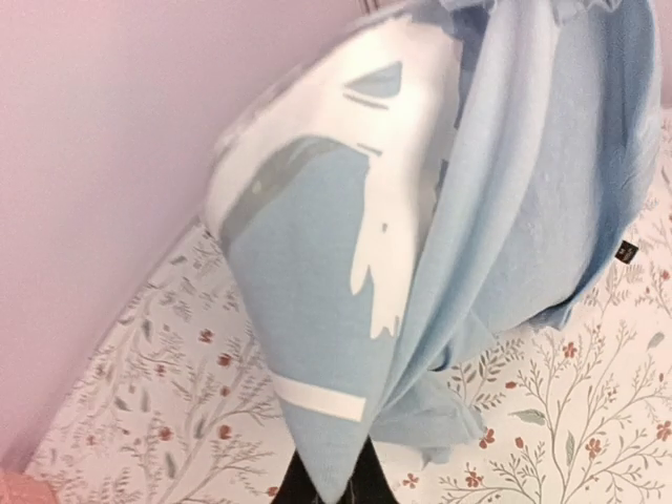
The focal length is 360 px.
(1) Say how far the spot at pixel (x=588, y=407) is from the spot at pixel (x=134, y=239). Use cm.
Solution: 53.3 cm
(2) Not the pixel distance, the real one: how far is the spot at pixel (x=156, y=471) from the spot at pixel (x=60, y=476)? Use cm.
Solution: 18.2 cm
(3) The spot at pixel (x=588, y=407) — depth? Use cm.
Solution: 22.2 cm
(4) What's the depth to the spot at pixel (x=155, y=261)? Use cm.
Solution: 45.1 cm
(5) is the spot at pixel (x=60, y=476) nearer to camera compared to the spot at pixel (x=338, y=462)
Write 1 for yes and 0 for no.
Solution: 0
